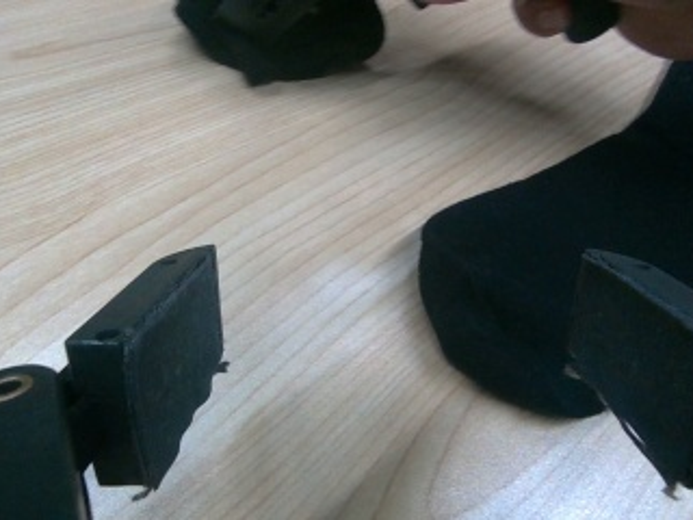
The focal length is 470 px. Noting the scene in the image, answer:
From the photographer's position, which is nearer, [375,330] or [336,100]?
[375,330]

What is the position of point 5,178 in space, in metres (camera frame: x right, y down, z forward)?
(-0.113, -0.027, 0.156)

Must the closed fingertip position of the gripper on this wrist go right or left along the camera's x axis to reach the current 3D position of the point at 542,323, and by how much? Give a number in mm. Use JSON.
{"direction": "right", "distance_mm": 47}

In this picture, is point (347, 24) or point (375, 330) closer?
point (375, 330)

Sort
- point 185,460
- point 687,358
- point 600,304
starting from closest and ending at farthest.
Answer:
1. point 687,358
2. point 600,304
3. point 185,460

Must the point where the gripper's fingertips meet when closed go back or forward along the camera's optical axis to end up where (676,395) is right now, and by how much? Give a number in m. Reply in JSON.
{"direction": "back", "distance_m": 0.044}

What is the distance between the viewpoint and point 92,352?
0.065 m

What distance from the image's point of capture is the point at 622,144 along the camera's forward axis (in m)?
0.209

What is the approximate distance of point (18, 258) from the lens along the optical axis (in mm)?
140

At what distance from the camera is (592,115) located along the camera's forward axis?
0.729 ft

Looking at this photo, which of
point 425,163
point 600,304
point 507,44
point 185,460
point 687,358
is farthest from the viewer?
point 507,44

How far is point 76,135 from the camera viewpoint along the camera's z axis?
6.73 inches

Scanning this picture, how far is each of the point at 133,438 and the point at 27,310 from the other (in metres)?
0.086

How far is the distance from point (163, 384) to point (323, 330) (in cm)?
6.8

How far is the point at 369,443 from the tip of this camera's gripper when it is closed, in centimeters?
4.2

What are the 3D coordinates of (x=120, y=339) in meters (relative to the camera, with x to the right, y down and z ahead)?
(-0.032, 0.011, 0.066)

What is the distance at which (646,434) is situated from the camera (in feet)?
0.248

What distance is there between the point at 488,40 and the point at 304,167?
144 mm

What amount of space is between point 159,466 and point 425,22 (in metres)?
0.249

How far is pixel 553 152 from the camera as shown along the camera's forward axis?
0.202m

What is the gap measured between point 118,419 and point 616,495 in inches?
4.90

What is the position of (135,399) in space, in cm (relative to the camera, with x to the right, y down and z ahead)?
(-3.0, 2.0, 6.7)

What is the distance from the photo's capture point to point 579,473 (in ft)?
0.409

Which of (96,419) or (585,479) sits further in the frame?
(585,479)

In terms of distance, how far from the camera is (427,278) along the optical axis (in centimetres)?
15.0

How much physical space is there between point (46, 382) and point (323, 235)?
0.340 feet

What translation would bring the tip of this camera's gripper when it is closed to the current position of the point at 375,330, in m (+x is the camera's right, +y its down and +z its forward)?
(-0.002, 0.014, 0.028)
